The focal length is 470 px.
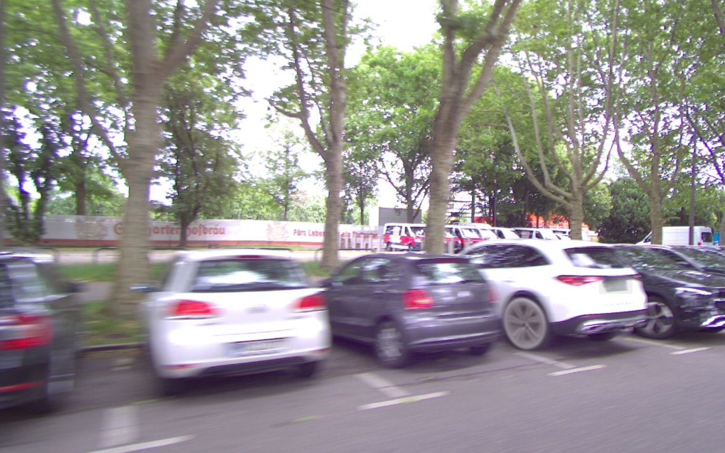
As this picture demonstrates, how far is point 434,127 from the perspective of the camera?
37.2 ft

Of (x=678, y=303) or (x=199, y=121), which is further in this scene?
(x=199, y=121)

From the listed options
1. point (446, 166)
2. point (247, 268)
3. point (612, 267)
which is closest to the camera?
point (247, 268)

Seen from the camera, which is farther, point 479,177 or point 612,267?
point 479,177

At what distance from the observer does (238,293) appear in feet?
15.4

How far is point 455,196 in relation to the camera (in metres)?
63.5

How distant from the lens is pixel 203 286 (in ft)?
15.2

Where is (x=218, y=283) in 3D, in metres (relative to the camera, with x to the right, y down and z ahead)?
(-1.39, 0.53, 4.65)

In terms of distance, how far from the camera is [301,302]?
199 inches

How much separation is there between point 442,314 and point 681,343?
4.12m

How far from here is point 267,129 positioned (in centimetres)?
4584

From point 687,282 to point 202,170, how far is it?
31664 mm

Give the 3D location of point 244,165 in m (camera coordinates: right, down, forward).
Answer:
(-11.90, -5.94, 48.64)

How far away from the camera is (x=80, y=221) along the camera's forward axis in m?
35.0

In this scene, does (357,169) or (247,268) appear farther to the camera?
(357,169)

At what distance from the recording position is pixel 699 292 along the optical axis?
23.5 ft

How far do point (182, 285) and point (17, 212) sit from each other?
33.6 m

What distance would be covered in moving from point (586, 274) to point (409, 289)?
279 cm

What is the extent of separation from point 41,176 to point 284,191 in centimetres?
2009

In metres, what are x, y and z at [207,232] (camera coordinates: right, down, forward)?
(-12.37, 0.50, 38.73)

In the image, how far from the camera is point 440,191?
1202 centimetres

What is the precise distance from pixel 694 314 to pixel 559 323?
268 centimetres

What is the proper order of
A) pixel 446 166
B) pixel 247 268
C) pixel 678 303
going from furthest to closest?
pixel 446 166 > pixel 678 303 > pixel 247 268
